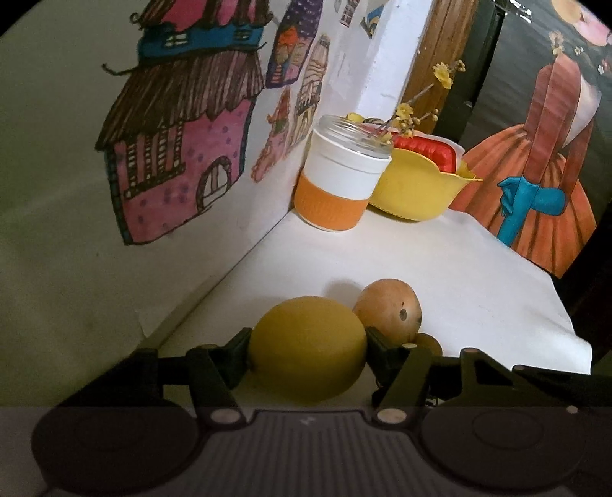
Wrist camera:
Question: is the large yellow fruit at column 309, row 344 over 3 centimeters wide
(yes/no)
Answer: yes

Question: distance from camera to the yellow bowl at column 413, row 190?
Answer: ~32.1 centimeters

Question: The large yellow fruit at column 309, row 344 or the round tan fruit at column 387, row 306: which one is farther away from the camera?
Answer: the round tan fruit

